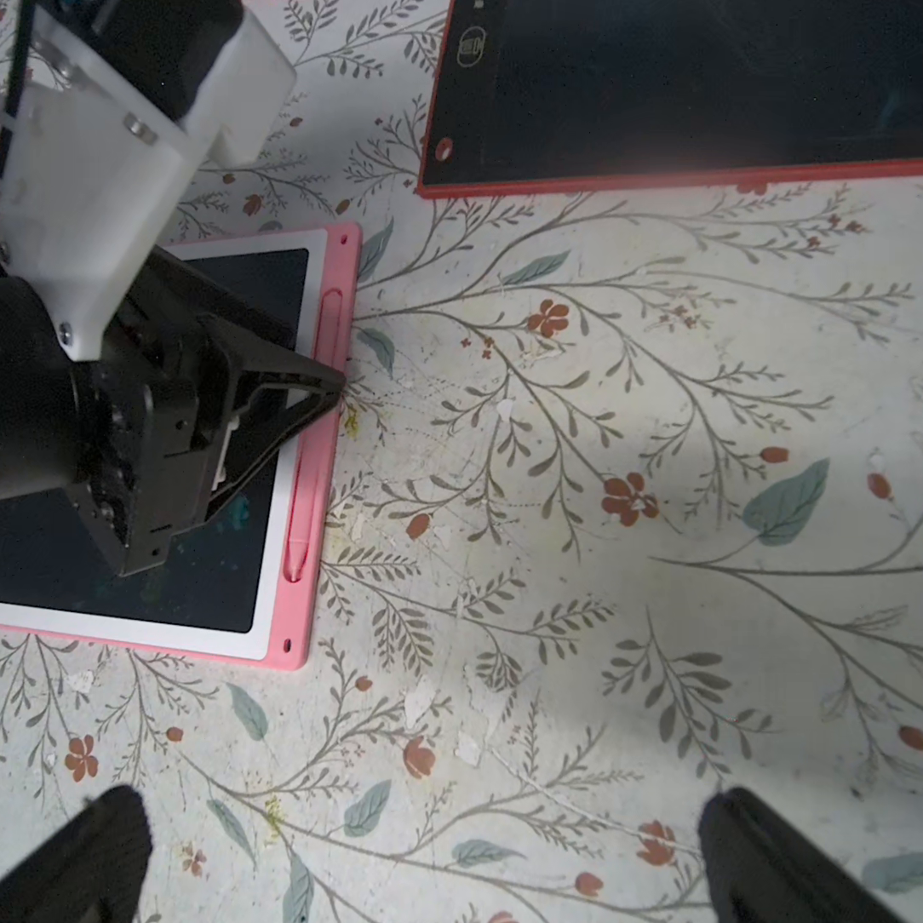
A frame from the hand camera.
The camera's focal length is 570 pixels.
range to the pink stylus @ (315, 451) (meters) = 0.244
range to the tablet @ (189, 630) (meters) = 0.241
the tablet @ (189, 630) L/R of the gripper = left
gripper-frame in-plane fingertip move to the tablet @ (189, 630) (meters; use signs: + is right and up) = (-0.104, -0.067)
